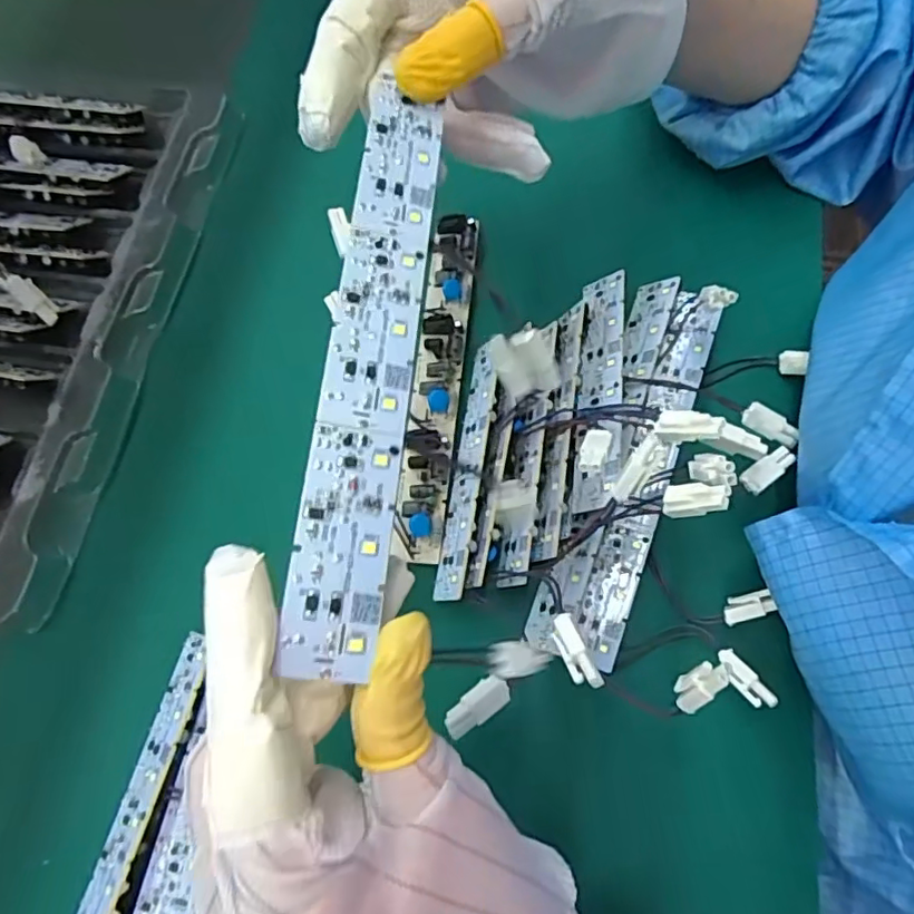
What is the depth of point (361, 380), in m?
0.177
